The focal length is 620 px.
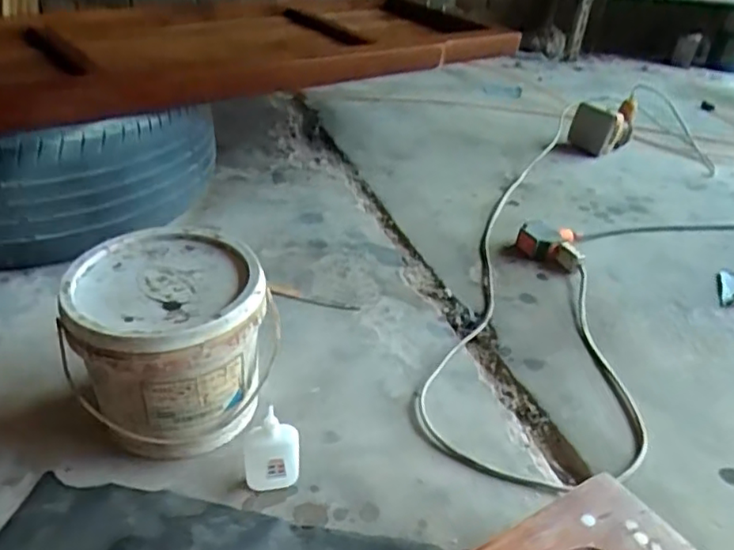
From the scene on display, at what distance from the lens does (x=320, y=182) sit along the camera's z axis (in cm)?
116.6

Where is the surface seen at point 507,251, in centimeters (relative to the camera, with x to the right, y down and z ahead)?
(22.7, -3.8, 100.2)

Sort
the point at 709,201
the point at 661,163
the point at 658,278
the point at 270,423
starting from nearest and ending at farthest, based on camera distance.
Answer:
the point at 270,423 < the point at 658,278 < the point at 709,201 < the point at 661,163

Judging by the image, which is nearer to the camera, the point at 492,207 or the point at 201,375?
the point at 201,375

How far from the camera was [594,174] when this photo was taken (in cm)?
129.6

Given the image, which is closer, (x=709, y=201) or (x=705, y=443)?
(x=705, y=443)

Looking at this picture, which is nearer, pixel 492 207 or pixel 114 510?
pixel 114 510

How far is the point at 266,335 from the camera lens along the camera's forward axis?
656 millimetres

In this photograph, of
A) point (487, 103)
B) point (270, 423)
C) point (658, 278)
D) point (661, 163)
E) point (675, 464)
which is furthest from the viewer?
point (487, 103)

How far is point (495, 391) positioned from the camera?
0.767m

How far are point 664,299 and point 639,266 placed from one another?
86mm

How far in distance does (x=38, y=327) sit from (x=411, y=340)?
1.595 feet

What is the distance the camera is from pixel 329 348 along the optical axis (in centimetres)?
79.5

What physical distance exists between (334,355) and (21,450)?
356 mm

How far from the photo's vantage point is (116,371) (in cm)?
55.1

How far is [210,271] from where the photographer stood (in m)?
0.630

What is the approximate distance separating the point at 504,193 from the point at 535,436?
57.4cm

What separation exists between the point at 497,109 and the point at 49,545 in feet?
4.651

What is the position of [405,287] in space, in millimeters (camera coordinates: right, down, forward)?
(57, 18, 925)

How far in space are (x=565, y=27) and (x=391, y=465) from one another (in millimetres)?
1871

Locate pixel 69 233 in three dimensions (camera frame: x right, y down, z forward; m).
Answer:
(-0.423, -0.059, 0.880)

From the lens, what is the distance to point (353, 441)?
0.679 meters

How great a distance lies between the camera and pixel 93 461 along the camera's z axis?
62.9cm
